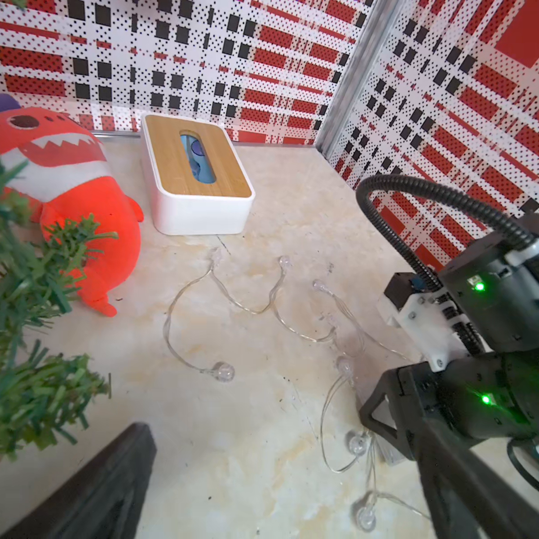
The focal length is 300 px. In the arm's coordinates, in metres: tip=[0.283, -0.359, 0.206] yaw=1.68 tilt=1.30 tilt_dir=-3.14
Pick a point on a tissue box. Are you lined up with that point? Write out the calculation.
Tissue box: pixel (205, 205)
Going straight down, the gripper lands at: (188, 532)
Error right in the image ≈ -0.053 m, ignoring height (the point only appears right of the landing spot because of the viewpoint)
Error up in the image ≈ 0.285 m
Image right, in the arm's axes = (cos(yaw), sin(yaw)) = (cos(1.68), sin(1.68)) = (-0.109, 0.994)
Image up, in the arm's axes = (-sin(yaw), cos(yaw)) = (-0.994, -0.109)
Move = error right · image right + error up · image up = -0.053 · (-0.109, 0.994) + 0.285 · (-0.994, -0.109) = (-0.278, -0.084) m
New position = tip + move = (0.283, -0.359) + (-0.278, -0.084) = (0.005, -0.443) m
Length of the move = √((-0.278)² + (-0.084)²) = 0.290 m
Lined up (within 0.02 m)? 0.290 ≥ 0.02, so no
